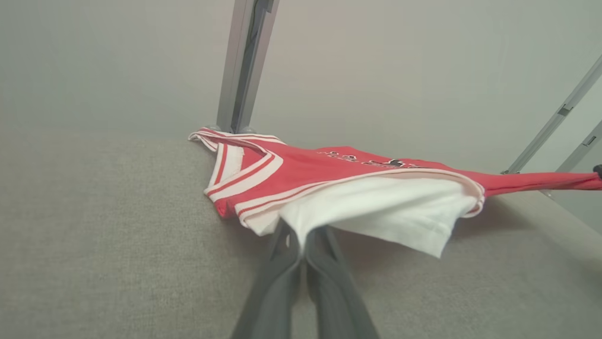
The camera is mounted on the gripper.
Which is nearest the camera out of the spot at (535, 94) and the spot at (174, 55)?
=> the spot at (174, 55)
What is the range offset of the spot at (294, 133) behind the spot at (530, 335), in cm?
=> 47.3cm
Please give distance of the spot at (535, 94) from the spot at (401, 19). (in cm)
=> 51.9cm
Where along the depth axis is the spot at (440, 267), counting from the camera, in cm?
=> 24.1cm
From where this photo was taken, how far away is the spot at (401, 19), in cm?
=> 59.3cm
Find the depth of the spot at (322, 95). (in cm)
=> 64.5cm
